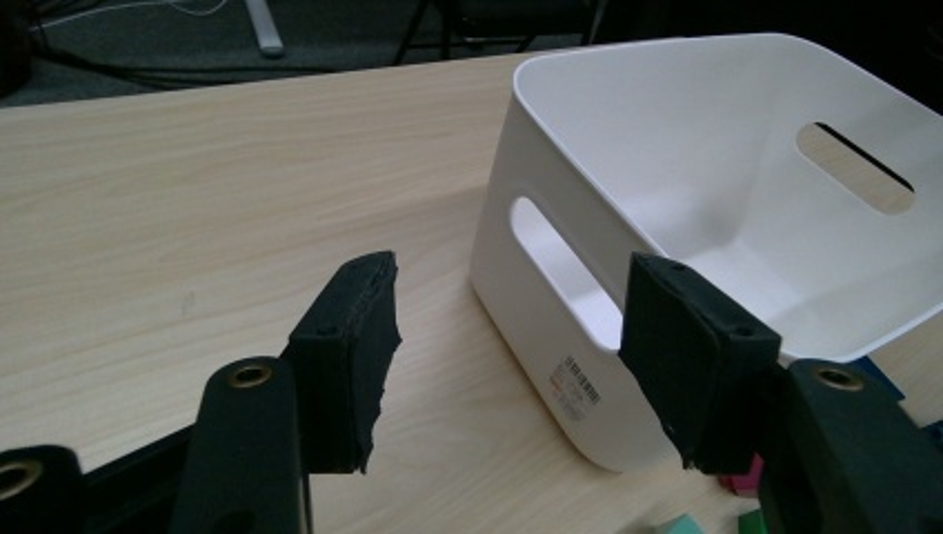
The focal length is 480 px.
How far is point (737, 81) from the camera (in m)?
0.336
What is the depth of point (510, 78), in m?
0.510
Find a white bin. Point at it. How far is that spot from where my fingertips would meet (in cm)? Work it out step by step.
Where the fingertips would meet: pixel (512, 299), depth ≈ 11.4 cm
White bin: pixel (652, 161), depth ≈ 36.1 cm
Forward = object depth - fingertip depth = 36.1 - 11.4 = 24.7 cm
Right of the fingertips ≈ 12.6 cm
Down from the fingertips ≈ -8.7 cm
Straight-line distance = √(forward² + right² + down²) = √(24.7² + 12.6² + (-8.7)²) = 29.1 cm
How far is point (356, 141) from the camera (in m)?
0.399
